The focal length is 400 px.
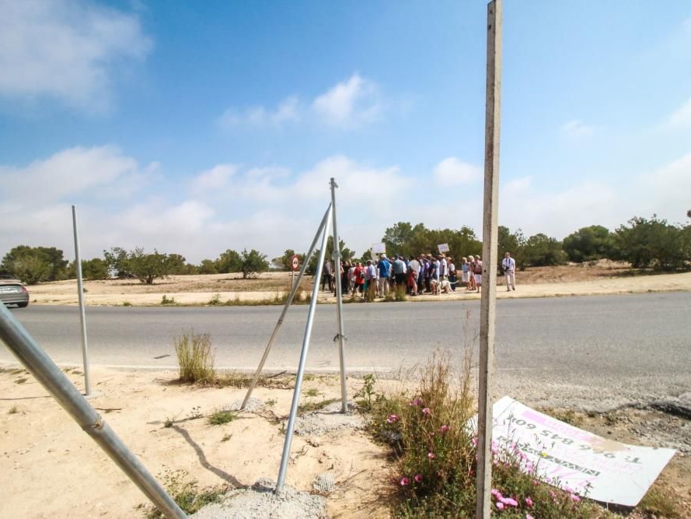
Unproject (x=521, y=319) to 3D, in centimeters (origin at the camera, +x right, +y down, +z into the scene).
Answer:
(394, 135, 907)

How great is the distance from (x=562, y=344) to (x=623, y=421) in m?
3.11

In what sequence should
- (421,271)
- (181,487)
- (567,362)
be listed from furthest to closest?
(421,271), (567,362), (181,487)

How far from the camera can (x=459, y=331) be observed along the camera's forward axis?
26.2 feet

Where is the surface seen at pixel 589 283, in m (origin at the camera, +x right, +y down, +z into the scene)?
(11.83, 1.18, 19.59)

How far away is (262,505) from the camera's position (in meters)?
2.40

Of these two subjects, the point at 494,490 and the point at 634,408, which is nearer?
the point at 494,490

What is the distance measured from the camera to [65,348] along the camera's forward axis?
8289 millimetres

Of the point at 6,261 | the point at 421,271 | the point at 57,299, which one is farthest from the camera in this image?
the point at 6,261

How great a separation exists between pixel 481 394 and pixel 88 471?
295cm

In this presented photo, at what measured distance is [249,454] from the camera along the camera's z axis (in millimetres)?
3097

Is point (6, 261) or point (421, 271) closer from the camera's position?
point (421, 271)

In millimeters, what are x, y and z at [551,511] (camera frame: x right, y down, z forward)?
(1127, 1380, 2211)

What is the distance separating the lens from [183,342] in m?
5.30

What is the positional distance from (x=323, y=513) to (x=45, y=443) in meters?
2.68

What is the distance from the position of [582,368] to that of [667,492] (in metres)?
2.81

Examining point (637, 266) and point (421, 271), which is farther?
point (637, 266)

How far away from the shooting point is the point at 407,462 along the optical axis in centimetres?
256

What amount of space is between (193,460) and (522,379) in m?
3.59

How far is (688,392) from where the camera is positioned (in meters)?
4.03

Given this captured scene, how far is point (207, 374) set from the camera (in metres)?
4.95

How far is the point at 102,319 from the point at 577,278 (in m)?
23.0

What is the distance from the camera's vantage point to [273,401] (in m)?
4.16
